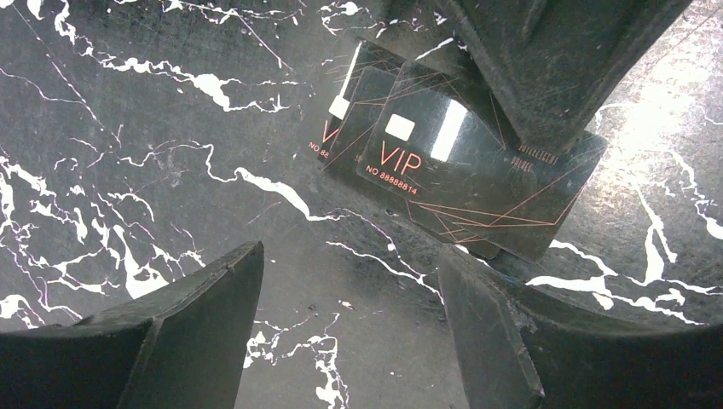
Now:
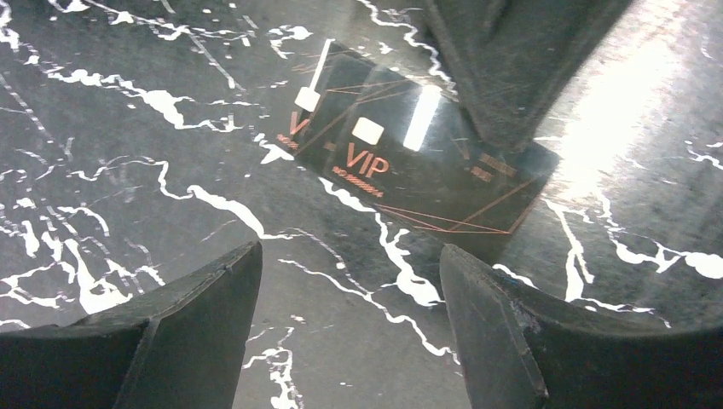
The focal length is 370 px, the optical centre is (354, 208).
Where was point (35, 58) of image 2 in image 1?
[90, 49]
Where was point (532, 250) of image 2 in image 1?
[603, 226]
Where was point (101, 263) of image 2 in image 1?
[147, 249]
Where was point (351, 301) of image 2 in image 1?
[402, 284]
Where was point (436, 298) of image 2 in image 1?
hidden
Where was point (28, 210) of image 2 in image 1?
[79, 197]
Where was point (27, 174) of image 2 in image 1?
[79, 162]
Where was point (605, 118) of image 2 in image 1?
[689, 79]
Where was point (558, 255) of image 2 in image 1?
[634, 231]
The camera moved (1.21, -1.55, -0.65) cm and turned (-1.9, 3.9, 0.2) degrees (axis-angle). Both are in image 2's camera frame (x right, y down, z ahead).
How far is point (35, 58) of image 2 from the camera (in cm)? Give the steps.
In image 1: (90, 49)
Lens distortion: small
Corrected for the turn = (90, 49) rotated by (1.9, -3.9, -0.2) degrees = (45, 26)
Shift in y = 26 - 58 = -32 px
Pixels from centre = 26 - 208 = -182 px
Depth = (focal length * move down - pixels from centre * move ahead) / shift = (370 * (-1.55) - (-182) * (-0.65)) / (-32) = (-573.5 - 118.3) / (-32) = -691.8 / (-32) = 21.6 cm
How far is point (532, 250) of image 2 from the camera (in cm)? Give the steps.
In image 1: (603, 226)
Lens distortion: small
Corrected for the turn = (603, 226) rotated by (1.9, -3.9, -0.2) degrees = (568, 212)
Shift in y = 212 - 250 = -38 px
Pixels from centre = 212 - 208 = 4 px
Depth = (focal length * move down - pixels from centre * move ahead) / shift = (370 * (-1.55) - 4 * (-0.65)) / (-38) = (-573.5 - (-2.6)) / (-38) = -570.9 / (-38) = 15.0 cm
